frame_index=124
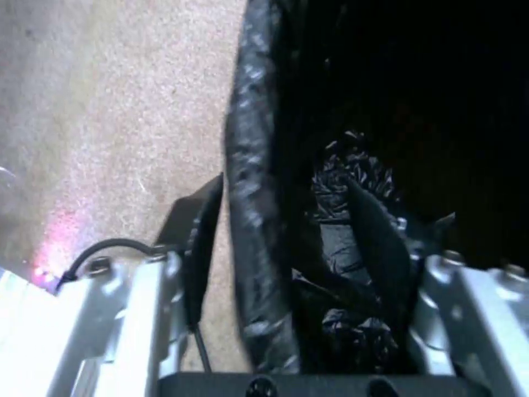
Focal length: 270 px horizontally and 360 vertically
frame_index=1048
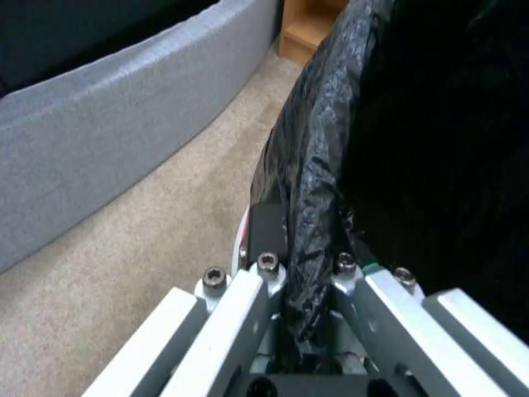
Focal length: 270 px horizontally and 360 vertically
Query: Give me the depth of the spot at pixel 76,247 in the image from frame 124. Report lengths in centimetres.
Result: Approx. 34.2 cm
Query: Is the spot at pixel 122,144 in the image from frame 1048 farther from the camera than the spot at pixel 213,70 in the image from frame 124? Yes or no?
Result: Yes
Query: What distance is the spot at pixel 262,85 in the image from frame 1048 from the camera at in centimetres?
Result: Approx. 77.6 cm
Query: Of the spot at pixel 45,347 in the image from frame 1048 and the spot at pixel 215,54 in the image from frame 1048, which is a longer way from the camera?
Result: The spot at pixel 215,54 in the image from frame 1048
